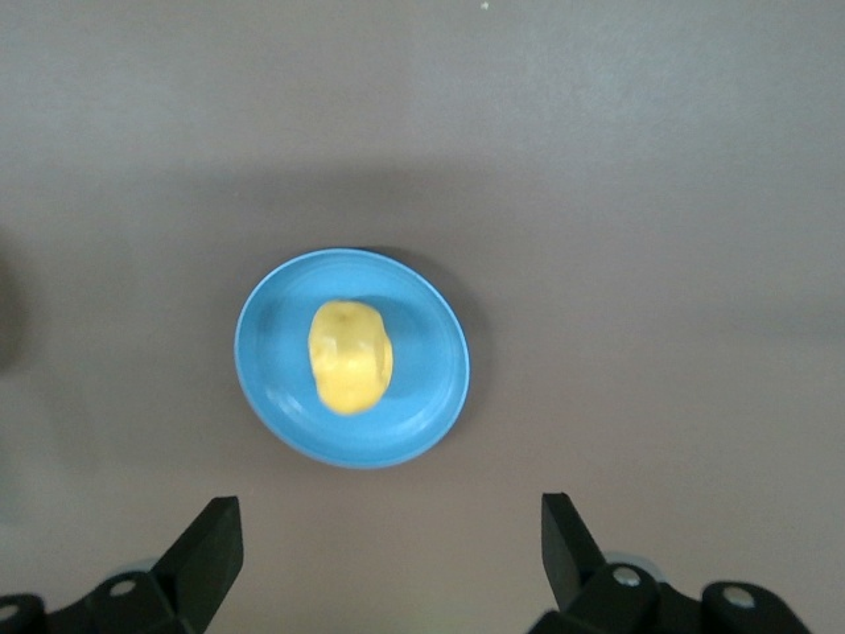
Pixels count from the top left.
Looking through the wrist camera, on which side of the gripper would you not find the yellow potato: right or left?
Right.
Viewing the camera frame correctly, on which side of the gripper is the yellow potato, left or right?
Left.
